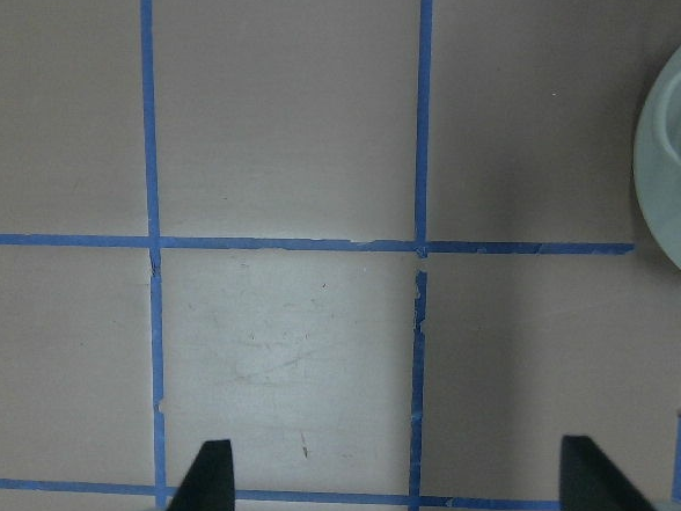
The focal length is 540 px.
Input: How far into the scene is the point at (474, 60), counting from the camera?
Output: 450 mm.
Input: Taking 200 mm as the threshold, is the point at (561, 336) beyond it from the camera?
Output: Yes.
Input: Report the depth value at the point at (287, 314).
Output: 490 mm.
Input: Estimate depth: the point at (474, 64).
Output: 451 mm.
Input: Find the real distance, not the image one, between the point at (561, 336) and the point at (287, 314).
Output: 246 mm.
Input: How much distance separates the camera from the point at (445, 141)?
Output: 461 mm.
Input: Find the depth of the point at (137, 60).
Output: 470 mm.
